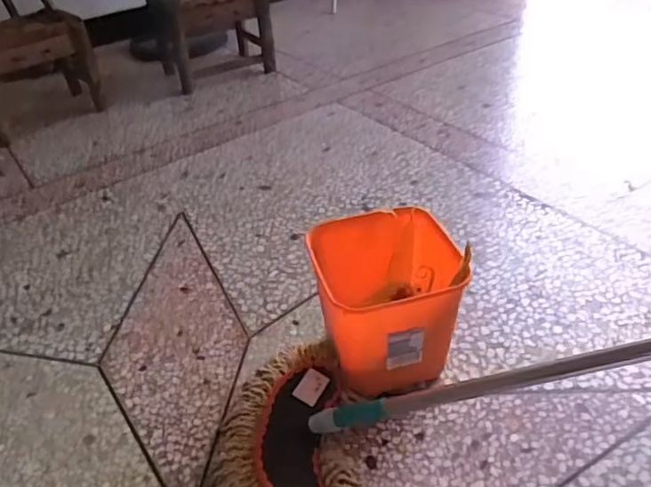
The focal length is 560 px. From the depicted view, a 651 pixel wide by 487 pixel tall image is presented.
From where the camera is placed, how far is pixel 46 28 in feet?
6.287

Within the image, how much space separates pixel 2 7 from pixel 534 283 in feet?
6.974

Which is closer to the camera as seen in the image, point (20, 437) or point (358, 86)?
point (20, 437)

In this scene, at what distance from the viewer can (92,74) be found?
216.3 cm

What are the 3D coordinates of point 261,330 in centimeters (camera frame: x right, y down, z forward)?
(-12.9, 17.3, 112.5)

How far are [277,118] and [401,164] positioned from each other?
0.488 m

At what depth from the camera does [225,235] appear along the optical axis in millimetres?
1395

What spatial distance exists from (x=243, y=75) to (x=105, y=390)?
1.488m

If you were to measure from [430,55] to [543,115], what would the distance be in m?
0.647

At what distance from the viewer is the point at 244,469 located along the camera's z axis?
83.5cm

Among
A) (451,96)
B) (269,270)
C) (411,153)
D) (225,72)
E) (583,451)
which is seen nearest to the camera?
(583,451)

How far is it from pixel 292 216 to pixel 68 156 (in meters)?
0.889

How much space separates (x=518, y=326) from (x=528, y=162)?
25.27 inches

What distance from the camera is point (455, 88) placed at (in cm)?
200.2

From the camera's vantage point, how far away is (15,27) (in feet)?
6.319

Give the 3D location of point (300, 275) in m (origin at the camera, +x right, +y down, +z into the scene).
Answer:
(-0.056, 0.072, 1.253)

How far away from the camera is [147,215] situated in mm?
1488

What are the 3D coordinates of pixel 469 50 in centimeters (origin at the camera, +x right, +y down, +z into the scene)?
(58.9, -79.3, 231.0)

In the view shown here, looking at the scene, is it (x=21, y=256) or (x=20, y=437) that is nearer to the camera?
(x=20, y=437)

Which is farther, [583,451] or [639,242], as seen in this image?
[639,242]

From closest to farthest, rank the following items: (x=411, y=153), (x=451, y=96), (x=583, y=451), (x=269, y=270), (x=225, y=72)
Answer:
(x=583, y=451)
(x=269, y=270)
(x=411, y=153)
(x=451, y=96)
(x=225, y=72)

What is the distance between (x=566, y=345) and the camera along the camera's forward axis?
1.055 meters

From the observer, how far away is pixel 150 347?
43.29 inches
